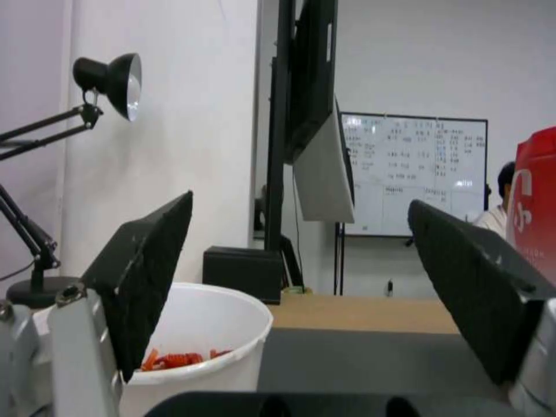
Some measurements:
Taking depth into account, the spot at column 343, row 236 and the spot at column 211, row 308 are 1.9 m apart.
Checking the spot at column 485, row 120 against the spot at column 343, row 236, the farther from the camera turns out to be the spot at column 485, row 120.
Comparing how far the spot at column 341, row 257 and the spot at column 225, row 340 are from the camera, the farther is the spot at column 341, row 257.
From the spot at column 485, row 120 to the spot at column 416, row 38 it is 1.0 m.
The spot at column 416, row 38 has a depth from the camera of 2.8 m.
